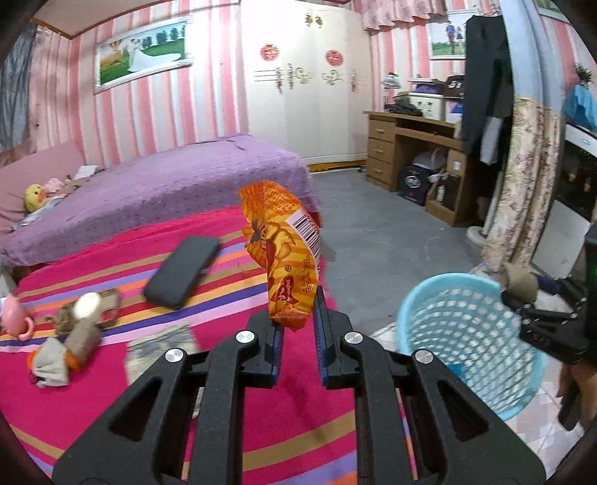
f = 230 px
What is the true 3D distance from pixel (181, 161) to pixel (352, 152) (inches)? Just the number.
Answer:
80.9
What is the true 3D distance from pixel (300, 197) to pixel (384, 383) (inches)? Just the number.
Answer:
41.7
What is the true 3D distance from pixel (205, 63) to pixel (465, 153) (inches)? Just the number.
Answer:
111.6
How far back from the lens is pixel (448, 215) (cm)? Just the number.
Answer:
144.6
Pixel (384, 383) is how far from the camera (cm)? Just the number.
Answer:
5.2
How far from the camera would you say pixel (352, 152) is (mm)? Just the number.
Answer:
2668
